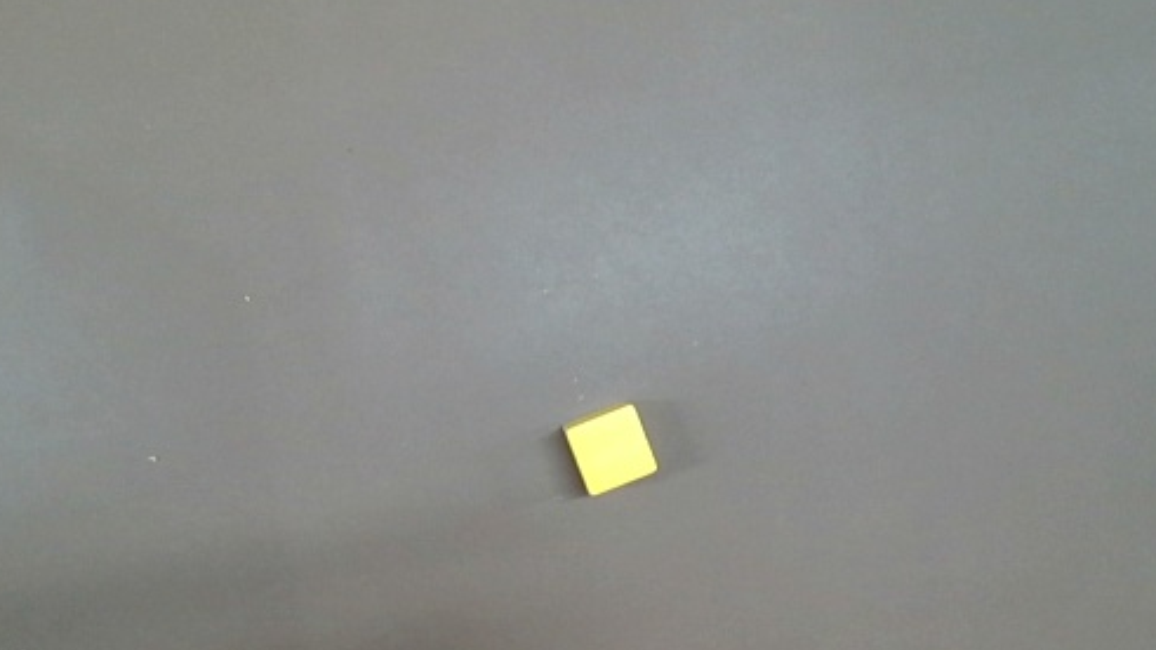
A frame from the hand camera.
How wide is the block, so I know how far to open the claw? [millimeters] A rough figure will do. 60 millimeters
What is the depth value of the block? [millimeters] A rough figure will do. 664 millimeters
